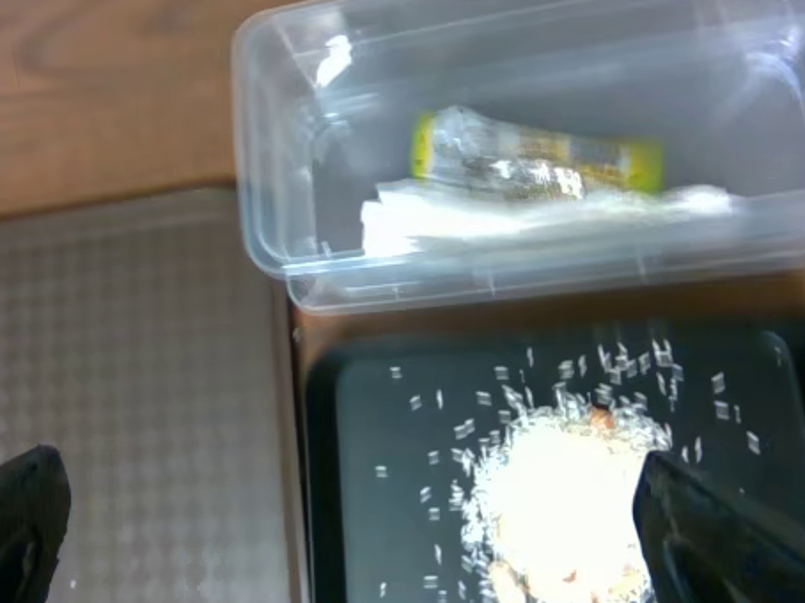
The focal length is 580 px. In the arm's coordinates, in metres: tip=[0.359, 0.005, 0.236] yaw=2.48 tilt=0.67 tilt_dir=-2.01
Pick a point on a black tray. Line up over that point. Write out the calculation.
Black tray: pixel (793, 417)
Going straight down, the gripper lands at: (418, 444)
Offset right in the image ≈ 0.197 m
Offset up in the image ≈ 0.016 m
Image right, in the arm's axes = (cos(yaw), sin(yaw)) = (cos(2.48), sin(2.48)) = (-0.789, 0.614)
Image up, in the arm's axes = (-sin(yaw), cos(yaw)) = (-0.614, -0.789)
Move = offset right * image right + offset up * image up = 0.197 * (-0.789, 0.614) + 0.016 * (-0.614, -0.789) = (-0.165, 0.108) m
Goal = tip + move = (0.359, 0.005) + (-0.165, 0.108) = (0.194, 0.113) m
Length of the move = sqrt((-0.165)^2 + 0.108^2) = 0.197 m
Lined up already (within 0.02 m)? 0.197 >= 0.02, so no
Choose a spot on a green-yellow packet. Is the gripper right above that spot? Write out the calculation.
Green-yellow packet: pixel (534, 151)
Going straight down, the gripper lands at: (418, 444)
Offset right in the image ≈ 0.069 m
Offset up in the image ≈ 0.159 m
Image right, in the arm's axes = (cos(yaw), sin(yaw)) = (cos(2.48), sin(2.48)) = (-0.789, 0.614)
Image up, in the arm's axes = (-sin(yaw), cos(yaw)) = (-0.614, -0.789)
Move = offset right * image right + offset up * image up = 0.069 * (-0.789, 0.614) + 0.159 * (-0.614, -0.789) = (-0.152, -0.083) m
Goal = tip + move = (0.359, 0.005) + (-0.152, -0.083) = (0.207, -0.078) m
Length of the move = sqrt((-0.152)^2 + (-0.083)^2) = 0.173 m
Lined up (within 0.02 m)? 0.173 >= 0.02, so no
